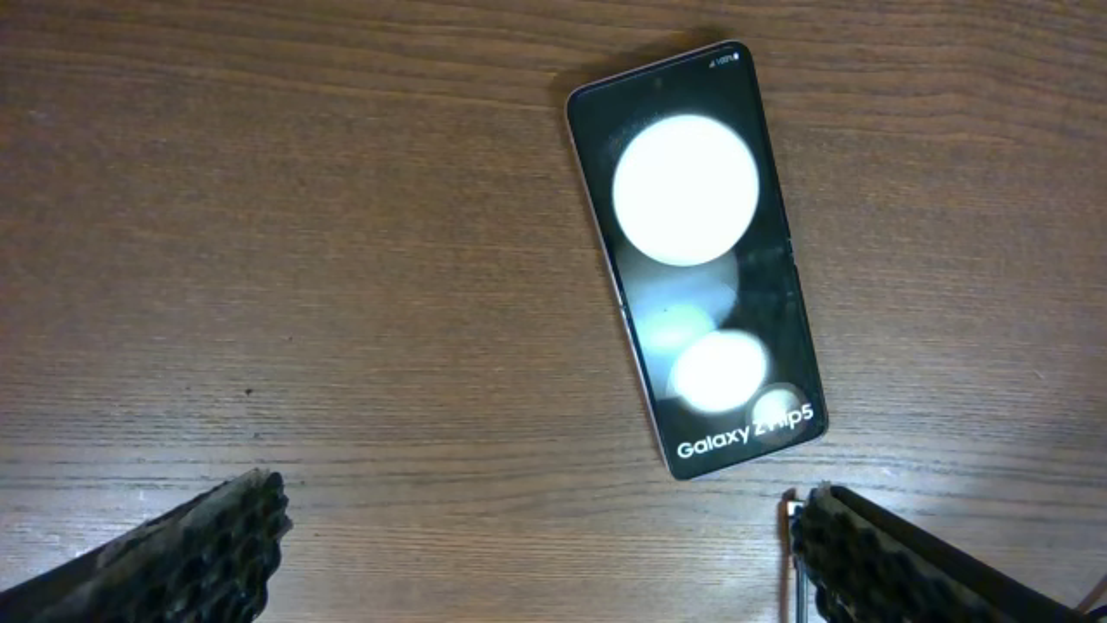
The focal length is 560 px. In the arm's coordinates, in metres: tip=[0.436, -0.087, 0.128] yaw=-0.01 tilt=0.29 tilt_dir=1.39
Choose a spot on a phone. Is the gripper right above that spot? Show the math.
Phone: pixel (666, 122)
Where the gripper would land: (535, 337)
Error right in the picture ≈ 0.048 m
Error up in the picture ≈ 0.083 m
Picture right, in the arm's axes = (cos(yaw), sin(yaw)) = (cos(-0.01), sin(-0.01)) = (1.000, -0.010)
Picture up, in the arm's axes = (-sin(yaw), cos(yaw)) = (0.010, 1.000)
Move = error right × picture right + error up × picture up = 0.048 × (1.000, -0.010) + 0.083 × (0.010, 1.000) = (0.049, 0.083) m
Goal = tip + move = (0.436, -0.087) + (0.049, 0.083) = (0.485, -0.004) m
Length of the move = √(0.049² + 0.083²) = 0.096 m
Lined up (within 0.02 m)? 0.096 ≥ 0.02, so no
